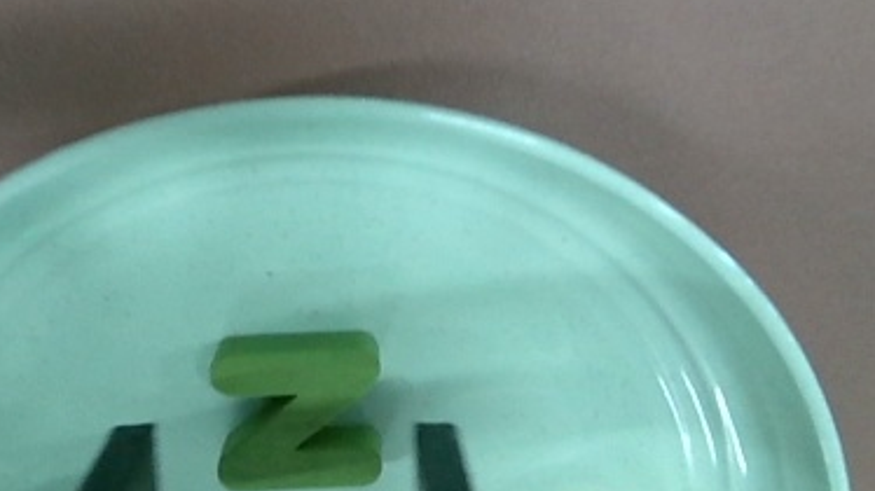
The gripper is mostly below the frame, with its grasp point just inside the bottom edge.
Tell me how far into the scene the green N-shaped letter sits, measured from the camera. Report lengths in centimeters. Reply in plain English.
Depth: 17.2 cm.
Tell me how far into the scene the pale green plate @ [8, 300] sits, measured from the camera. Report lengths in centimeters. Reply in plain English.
Depth: 16.7 cm.
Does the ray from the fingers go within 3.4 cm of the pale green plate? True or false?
False.
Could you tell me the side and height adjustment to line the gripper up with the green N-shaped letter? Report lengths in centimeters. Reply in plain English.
The move is 0.3 cm to the right and 0.8 cm up.
